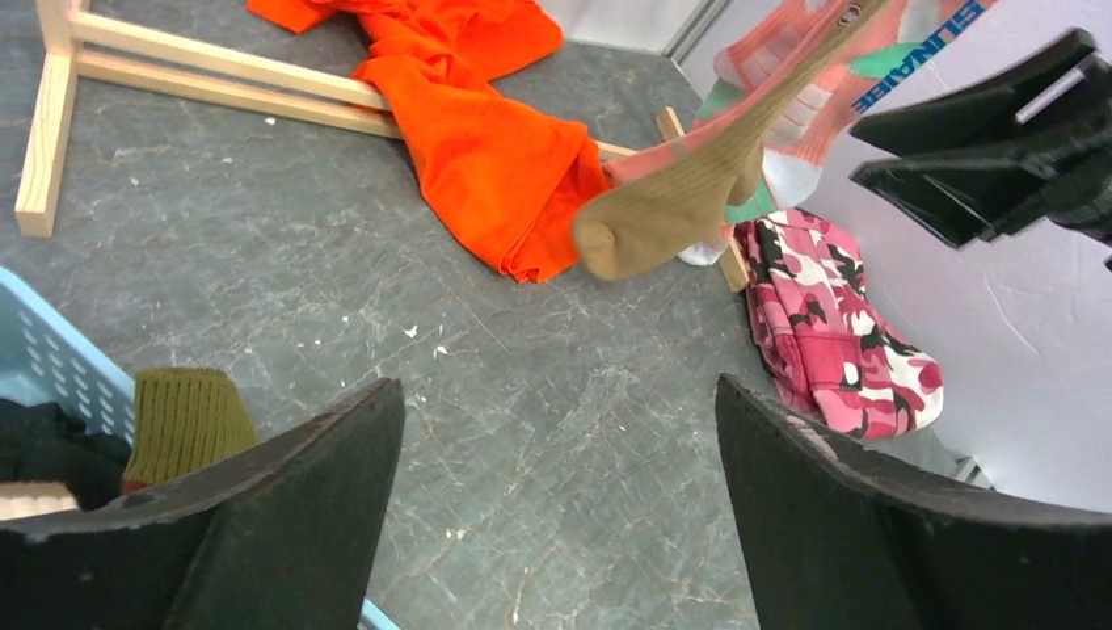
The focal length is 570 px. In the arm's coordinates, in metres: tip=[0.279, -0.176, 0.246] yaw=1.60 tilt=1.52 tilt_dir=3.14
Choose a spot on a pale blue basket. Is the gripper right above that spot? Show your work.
Pale blue basket: pixel (55, 370)
Where the gripper would land: (359, 567)
Offset right in the picture: about -0.156 m
Offset up in the picture: about 0.059 m
Picture right, in the arm's axes = (cos(yaw), sin(yaw)) = (cos(1.60), sin(1.60)) = (-0.029, 1.000)
Picture up, in the arm's axes = (-sin(yaw), cos(yaw)) = (-1.000, -0.029)
Move = offset right * picture right + offset up * picture up = -0.156 * (-0.029, 1.000) + 0.059 * (-1.000, -0.029) = (-0.054, -0.158) m
Target = tip + move = (0.279, -0.176) + (-0.054, -0.158) = (0.225, -0.334) m
Distance to move = sqrt((-0.054)^2 + (-0.158)^2) = 0.167 m
Lined up (within 0.02 m)? 0.167 >= 0.02, so no
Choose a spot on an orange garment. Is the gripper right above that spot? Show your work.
Orange garment: pixel (508, 163)
Where the gripper would land: (359, 567)
Offset right in the picture: about 0.053 m
Offset up in the picture: about 0.331 m
Picture right, in the arm's axes = (cos(yaw), sin(yaw)) = (cos(1.60), sin(1.60)) = (-0.029, 1.000)
Picture up, in the arm's axes = (-sin(yaw), cos(yaw)) = (-1.000, -0.029)
Move = offset right * picture right + offset up * picture up = 0.053 * (-0.029, 1.000) + 0.331 * (-1.000, -0.029) = (-0.333, 0.043) m
Target = tip + move = (0.279, -0.176) + (-0.333, 0.043) = (-0.054, -0.133) m
Distance to move = sqrt((-0.333)^2 + 0.043^2) = 0.336 m
Lined up (within 0.02 m)? 0.336 >= 0.02, so no
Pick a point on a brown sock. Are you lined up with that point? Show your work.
Brown sock: pixel (655, 215)
Where the gripper would land: (359, 567)
Offset right in the picture: about 0.153 m
Offset up in the picture: about 0.254 m
Picture right, in the arm's axes = (cos(yaw), sin(yaw)) = (cos(1.60), sin(1.60)) = (-0.029, 1.000)
Picture up, in the arm's axes = (-sin(yaw), cos(yaw)) = (-1.000, -0.029)
Move = offset right * picture right + offset up * picture up = 0.153 * (-0.029, 1.000) + 0.254 * (-1.000, -0.029) = (-0.258, 0.146) m
Target = tip + move = (0.279, -0.176) + (-0.258, 0.146) = (0.021, -0.030) m
Distance to move = sqrt((-0.258)^2 + 0.146^2) = 0.296 m
Lined up (within 0.02 m)? 0.296 >= 0.02, so no
